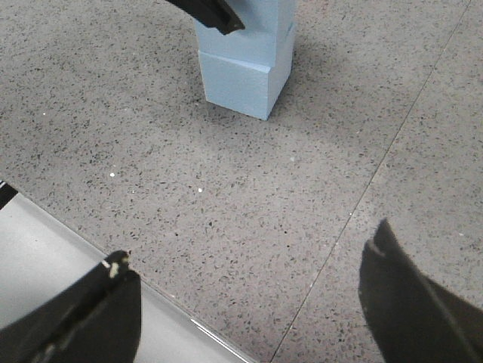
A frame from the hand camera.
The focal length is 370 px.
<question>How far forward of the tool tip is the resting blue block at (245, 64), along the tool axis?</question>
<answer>About 0.192 meters along the axis.</answer>
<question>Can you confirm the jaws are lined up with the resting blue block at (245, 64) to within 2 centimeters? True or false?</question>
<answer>False.</answer>
